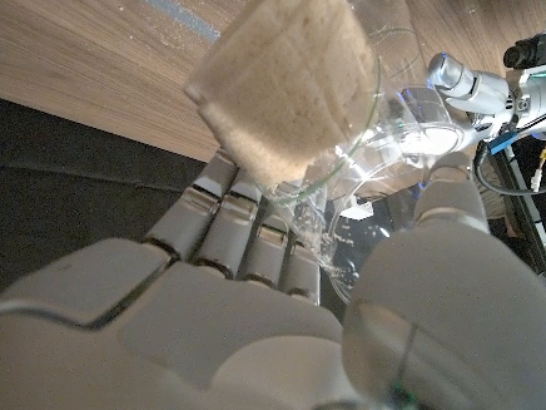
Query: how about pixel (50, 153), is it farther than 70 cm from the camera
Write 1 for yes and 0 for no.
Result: 0
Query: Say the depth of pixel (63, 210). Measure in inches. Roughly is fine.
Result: 18 in.
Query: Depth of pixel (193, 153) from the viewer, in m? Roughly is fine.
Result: 0.60 m.
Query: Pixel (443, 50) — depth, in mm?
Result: 426 mm.
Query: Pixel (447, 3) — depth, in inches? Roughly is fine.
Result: 14 in.
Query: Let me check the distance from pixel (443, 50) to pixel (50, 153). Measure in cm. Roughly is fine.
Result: 63 cm.
